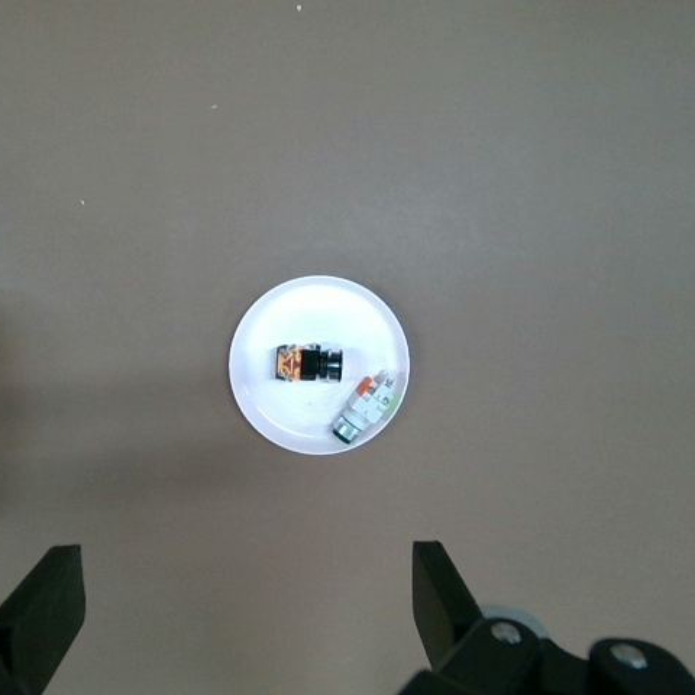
The Euclidean distance from the gripper fingertips to the switch is 40.8 centimeters.
